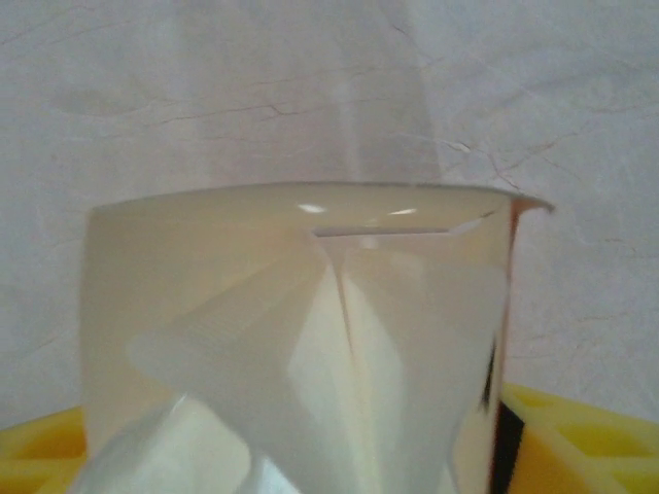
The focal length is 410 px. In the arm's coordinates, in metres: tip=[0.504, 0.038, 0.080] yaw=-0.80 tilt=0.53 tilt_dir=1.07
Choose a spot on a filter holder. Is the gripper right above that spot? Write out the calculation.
Filter holder: pixel (298, 310)
Spot straight below the gripper: (357, 347)
Gap right in the picture ≈ -0.023 m
Gap up in the picture ≈ 0.014 m
Picture right, in the arm's axes = (cos(yaw), sin(yaw)) = (cos(-0.80), sin(-0.80)) = (0.697, -0.717)
Picture up, in the arm's axes = (-sin(yaw), cos(yaw)) = (0.717, 0.697)
Move = gap right · picture right + gap up · picture up = -0.023 · (0.697, -0.717) + 0.014 · (0.717, 0.697) = (-0.006, 0.026) m
Target = tip + move = (0.504, 0.038) + (-0.006, 0.026) = (0.498, 0.064) m
Distance to move = √((-0.006)² + 0.026²) = 0.027 m
Lined up (within 0.02 m)? 0.027 ≥ 0.02, so no
